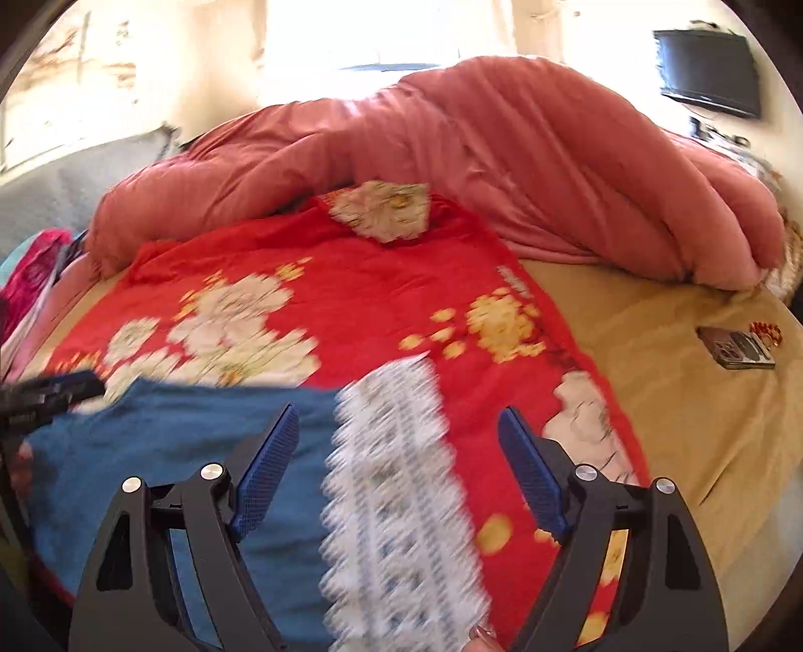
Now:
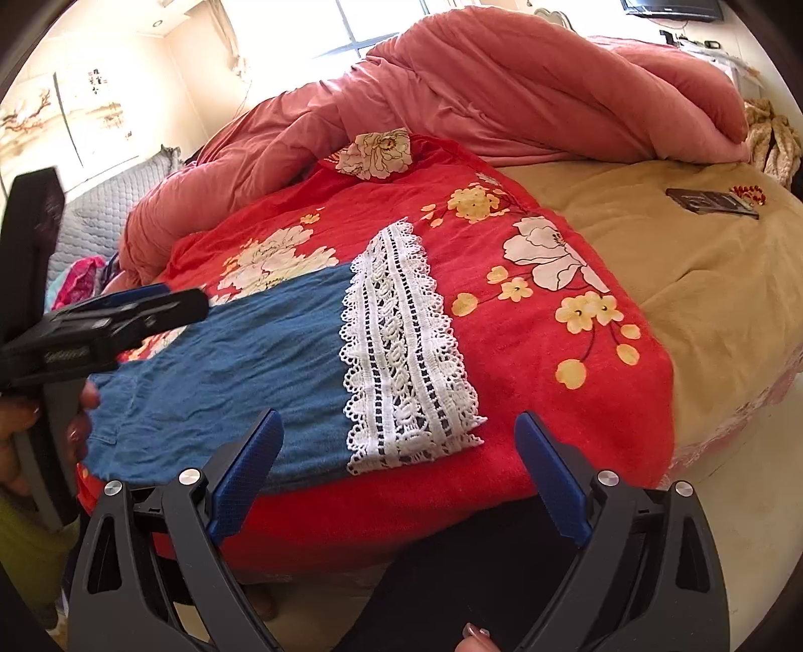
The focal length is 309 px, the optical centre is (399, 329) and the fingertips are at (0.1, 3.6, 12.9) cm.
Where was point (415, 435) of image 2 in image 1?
out of view
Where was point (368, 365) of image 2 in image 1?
[358, 604]
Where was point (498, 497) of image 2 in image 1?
out of view
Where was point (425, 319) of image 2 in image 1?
[448, 566]
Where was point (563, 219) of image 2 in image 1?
[606, 382]
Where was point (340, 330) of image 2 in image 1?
[320, 544]
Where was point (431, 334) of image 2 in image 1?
[456, 592]
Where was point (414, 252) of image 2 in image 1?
[434, 438]
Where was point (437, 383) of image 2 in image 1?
out of view
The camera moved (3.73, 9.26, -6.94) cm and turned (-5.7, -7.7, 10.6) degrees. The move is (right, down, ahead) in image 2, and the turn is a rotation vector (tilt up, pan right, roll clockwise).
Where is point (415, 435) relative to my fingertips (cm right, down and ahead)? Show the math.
Match in image 1: out of view, so can't triangulate
Depth by eye ≈ 13.3 cm
Right of the camera = (x − centre x) × depth ÷ focal length = (415 − 399) × 13.3 ÷ 309 = 0.7 cm
Down from the camera = (y − centre y) × depth ÷ focal length = (435 − 329) × 13.3 ÷ 309 = 4.6 cm
From the fingertips = (right, down, depth) − fingertips = (0.7, 4.6, 13.3) − (0.1, 3.6, 12.9) = (0.6, 1.0, 0.4) cm
Between the fingers? maybe
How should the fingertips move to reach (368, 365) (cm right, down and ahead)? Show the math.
Match in image 1: (358, 604)
Lens distortion: too large to triangulate
Depth by eye ≈ 17.4 cm
Right of the camera = (x − centre x) × depth ÷ focal length = (368 − 399) × 17.4 ÷ 309 = -1.7 cm
Down from the camera = (y − centre y) × depth ÷ focal length = (365 − 329) × 17.4 ÷ 309 = 2.0 cm
From the fingertips = (right, down, depth) − fingertips = (-1.7, 2.0, 17.4) − (0.1, 3.6, 12.9) = (-1.8, -1.6, 4.5) cm
Between the fingers? no
